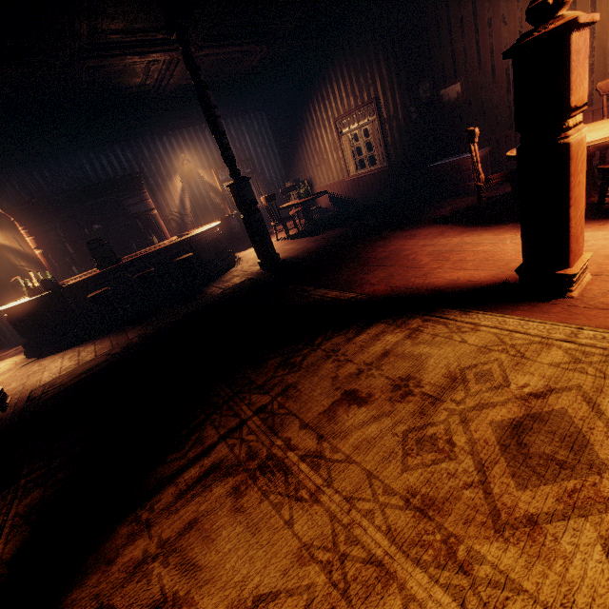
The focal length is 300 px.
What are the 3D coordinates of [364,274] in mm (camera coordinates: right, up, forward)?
(784, 389, 3949)

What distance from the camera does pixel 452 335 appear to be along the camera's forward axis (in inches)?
86.4

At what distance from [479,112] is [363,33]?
3.27 m

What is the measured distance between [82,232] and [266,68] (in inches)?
246

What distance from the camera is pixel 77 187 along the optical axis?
7.50m

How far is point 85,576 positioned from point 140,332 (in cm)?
390

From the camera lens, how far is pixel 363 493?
139cm

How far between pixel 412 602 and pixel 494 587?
0.27 meters

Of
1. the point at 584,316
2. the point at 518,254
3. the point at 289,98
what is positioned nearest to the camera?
the point at 584,316

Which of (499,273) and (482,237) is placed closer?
(499,273)

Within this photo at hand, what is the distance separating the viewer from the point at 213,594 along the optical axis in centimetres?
122

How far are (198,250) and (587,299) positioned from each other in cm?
687

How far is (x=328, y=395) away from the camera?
2047 millimetres

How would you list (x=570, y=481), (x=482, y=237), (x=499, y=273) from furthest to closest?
(x=482, y=237)
(x=499, y=273)
(x=570, y=481)

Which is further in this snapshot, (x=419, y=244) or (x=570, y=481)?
(x=419, y=244)

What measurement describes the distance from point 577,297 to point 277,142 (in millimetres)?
10854

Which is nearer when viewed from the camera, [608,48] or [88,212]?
[608,48]

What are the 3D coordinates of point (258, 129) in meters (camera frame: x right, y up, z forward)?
(-1.60, 6.07, 10.58)

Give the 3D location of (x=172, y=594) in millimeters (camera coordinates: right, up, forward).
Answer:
(-549, -1207, 1269)

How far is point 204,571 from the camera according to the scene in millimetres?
1310

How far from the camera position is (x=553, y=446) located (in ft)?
4.29

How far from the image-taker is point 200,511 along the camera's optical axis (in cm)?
157

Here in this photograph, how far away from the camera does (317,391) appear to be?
2119mm
